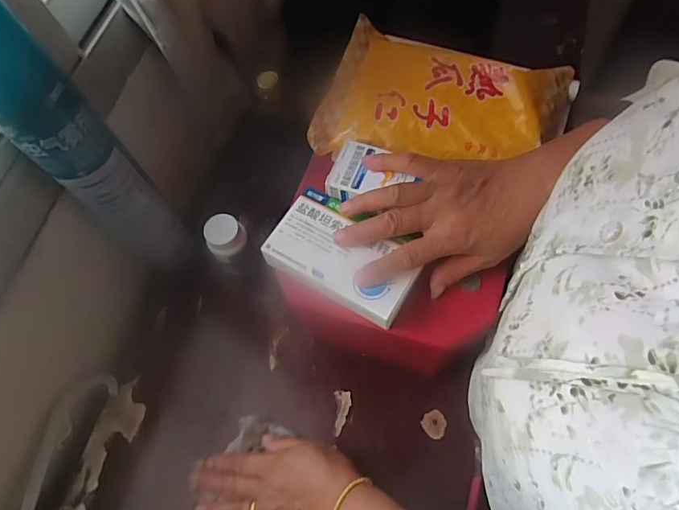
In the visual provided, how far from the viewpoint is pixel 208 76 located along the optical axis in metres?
0.560

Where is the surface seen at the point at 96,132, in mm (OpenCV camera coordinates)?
(-200, -102, 391)

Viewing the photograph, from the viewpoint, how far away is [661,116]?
0.252 metres

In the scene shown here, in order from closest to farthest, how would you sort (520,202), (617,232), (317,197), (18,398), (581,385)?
(581,385), (617,232), (520,202), (317,197), (18,398)

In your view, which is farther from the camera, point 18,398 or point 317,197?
point 18,398

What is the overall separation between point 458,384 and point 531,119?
27.9 centimetres

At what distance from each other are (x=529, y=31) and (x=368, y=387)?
1.935 feet

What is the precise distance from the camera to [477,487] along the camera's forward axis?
45.2 centimetres

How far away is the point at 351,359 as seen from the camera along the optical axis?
0.529 m

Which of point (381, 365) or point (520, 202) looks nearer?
point (520, 202)

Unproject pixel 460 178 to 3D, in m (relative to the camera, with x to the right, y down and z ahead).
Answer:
(0.100, -0.063, 0.379)

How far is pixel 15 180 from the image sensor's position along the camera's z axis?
40.2 centimetres

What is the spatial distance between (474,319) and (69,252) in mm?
405

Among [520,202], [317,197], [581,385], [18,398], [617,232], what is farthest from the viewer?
[18,398]

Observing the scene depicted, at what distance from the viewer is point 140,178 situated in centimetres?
46.0

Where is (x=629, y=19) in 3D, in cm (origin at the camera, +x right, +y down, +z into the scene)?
(81.3, -65.7, 127.1)

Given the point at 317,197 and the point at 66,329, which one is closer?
the point at 317,197

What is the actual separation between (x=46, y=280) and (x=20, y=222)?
0.241 ft

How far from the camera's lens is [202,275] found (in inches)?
23.67

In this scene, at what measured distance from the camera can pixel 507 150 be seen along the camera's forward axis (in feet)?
1.356

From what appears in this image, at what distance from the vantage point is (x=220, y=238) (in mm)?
515

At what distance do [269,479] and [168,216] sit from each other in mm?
292
